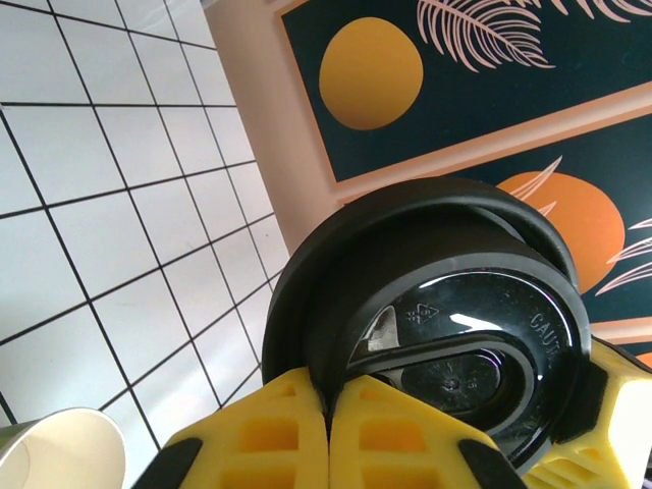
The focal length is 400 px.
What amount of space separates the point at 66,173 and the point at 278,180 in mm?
426

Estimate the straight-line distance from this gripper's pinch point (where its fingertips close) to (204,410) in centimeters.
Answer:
46.7

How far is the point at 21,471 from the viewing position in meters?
0.32

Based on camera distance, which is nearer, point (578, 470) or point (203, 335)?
point (578, 470)

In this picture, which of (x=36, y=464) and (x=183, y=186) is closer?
(x=36, y=464)

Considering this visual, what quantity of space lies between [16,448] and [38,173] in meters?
0.24

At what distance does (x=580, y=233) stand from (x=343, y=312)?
0.69m

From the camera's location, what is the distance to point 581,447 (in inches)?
3.87

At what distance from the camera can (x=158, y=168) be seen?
0.52m

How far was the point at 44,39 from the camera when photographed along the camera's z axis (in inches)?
16.50

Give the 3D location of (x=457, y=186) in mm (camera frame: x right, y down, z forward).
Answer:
(30, -14, 91)

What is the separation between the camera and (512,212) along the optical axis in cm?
9.2

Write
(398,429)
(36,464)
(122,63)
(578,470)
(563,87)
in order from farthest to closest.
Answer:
(563,87), (122,63), (36,464), (578,470), (398,429)

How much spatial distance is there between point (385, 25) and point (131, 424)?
0.66 metres

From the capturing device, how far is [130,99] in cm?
50.5

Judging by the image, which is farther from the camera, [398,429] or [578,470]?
[578,470]

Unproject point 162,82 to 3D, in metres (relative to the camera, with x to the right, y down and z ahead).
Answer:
(-0.227, -0.231, 0.561)

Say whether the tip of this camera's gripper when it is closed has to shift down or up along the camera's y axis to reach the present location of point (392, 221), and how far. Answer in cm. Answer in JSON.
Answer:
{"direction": "up", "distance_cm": 4.0}

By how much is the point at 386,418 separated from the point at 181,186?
1.754ft

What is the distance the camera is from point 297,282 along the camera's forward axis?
9.2 centimetres

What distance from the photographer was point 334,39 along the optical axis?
2.245 ft

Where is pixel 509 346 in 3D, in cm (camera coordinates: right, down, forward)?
(4.3, 2.3, 9.2)

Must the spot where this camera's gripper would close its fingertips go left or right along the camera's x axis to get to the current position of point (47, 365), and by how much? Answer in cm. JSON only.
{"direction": "left", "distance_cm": 24.9}

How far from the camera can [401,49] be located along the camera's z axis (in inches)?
25.65

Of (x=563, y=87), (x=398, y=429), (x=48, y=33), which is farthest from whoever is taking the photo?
(x=563, y=87)

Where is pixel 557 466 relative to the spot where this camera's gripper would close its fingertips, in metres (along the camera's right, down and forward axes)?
(0.065, 0.028, 0.020)

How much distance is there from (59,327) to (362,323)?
391 mm
